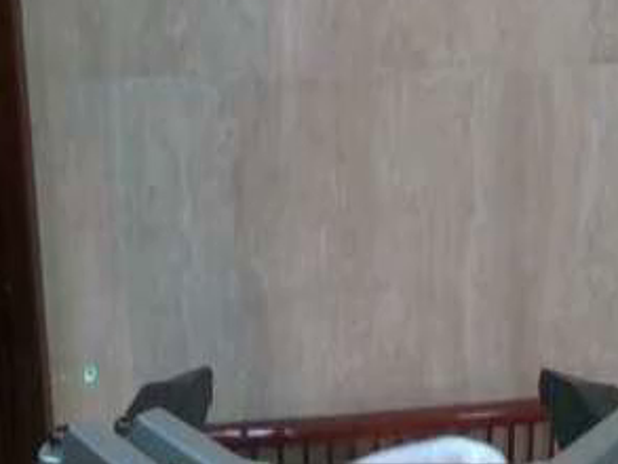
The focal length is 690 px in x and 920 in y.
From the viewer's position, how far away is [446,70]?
45.9cm

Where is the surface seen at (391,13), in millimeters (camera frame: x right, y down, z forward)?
(55, -109, 449)

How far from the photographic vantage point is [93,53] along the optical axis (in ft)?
1.446

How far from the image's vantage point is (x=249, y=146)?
45.9 cm

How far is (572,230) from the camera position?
1.606 feet

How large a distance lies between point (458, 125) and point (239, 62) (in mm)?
153

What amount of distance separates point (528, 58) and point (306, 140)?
0.159 metres

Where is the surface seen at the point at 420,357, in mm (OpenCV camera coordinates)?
(81, 68, 499)

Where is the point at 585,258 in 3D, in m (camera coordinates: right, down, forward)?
(0.203, 0.015, 0.495)

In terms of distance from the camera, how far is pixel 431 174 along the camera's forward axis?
473 millimetres

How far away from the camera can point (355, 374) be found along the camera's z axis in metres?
0.498

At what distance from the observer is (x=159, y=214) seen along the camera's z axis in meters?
0.464

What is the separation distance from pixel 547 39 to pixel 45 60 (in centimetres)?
33.4

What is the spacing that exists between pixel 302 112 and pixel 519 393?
227 mm

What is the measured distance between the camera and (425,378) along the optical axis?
19.80 inches

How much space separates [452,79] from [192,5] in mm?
177

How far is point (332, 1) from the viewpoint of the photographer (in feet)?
1.458

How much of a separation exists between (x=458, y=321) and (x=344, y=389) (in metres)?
0.090
